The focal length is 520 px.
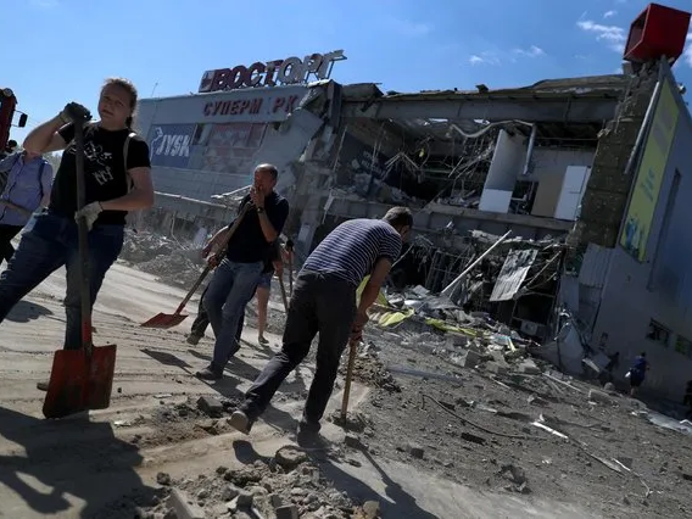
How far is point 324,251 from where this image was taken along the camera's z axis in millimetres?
3408

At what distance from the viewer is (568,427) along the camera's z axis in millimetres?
7240

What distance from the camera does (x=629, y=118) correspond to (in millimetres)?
16617

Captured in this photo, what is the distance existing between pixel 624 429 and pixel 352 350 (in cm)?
679

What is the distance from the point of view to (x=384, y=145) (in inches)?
1083

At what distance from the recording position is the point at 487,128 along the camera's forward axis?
70.6 ft

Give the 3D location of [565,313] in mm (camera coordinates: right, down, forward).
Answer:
(6607, 1627, 15589)

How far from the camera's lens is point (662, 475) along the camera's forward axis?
5.86m

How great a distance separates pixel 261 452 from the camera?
304 cm

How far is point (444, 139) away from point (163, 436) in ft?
80.3

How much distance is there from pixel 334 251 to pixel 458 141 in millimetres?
22956

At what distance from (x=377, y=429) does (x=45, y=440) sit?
254 centimetres

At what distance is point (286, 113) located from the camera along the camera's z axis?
27.5 metres

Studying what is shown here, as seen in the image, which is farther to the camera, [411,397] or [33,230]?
[411,397]

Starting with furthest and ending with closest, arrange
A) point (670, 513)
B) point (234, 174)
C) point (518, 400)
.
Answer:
point (234, 174)
point (518, 400)
point (670, 513)

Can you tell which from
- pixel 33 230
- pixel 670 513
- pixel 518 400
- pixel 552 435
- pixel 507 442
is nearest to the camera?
pixel 33 230

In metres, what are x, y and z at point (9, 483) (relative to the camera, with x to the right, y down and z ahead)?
(-1.31, 0.87, 2.06)

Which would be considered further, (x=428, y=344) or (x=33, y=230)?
(x=428, y=344)

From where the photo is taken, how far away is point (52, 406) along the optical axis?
2.71 metres

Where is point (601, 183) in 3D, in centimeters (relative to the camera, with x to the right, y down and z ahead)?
(821, -245, 1667)

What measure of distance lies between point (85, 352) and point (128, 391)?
2.58 ft

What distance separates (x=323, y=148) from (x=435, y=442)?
2261 centimetres
